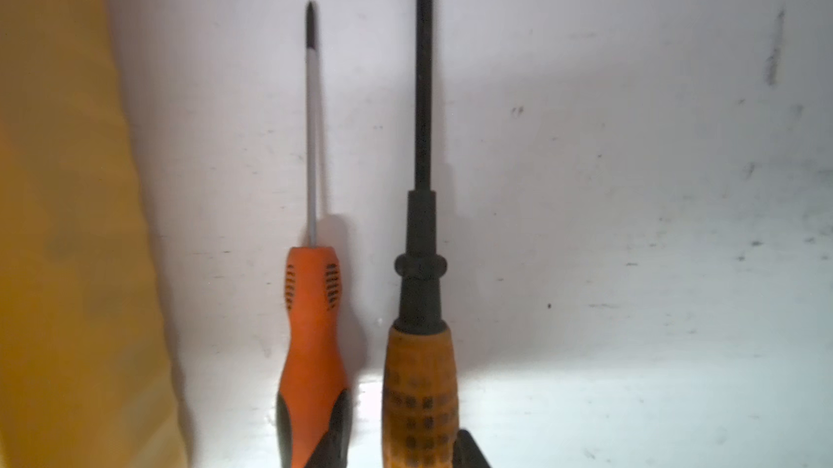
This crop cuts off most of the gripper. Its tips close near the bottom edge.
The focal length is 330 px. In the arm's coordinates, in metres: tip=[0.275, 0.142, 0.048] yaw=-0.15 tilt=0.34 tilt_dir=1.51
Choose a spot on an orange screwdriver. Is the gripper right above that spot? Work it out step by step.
Orange screwdriver: pixel (312, 335)
Going straight down, the gripper lands at: (393, 426)
Gap right in the picture ≈ -0.027 m
Gap up in the picture ≈ 0.025 m
Picture right, in the arm's axes = (cos(yaw), sin(yaw)) = (cos(-0.15), sin(-0.15)) = (0.989, -0.149)
Picture up, in the arm's axes = (-sin(yaw), cos(yaw)) = (0.149, 0.989)
Move = gap right · picture right + gap up · picture up = -0.027 · (0.989, -0.149) + 0.025 · (0.149, 0.989) = (-0.023, 0.029) m
Goal = tip + move = (0.275, 0.142) + (-0.023, 0.029) = (0.252, 0.171) m
Distance to move = √((-0.023)² + 0.029²) = 0.037 m
Lined up (within 0.02 m)? 0.037 ≥ 0.02, so no
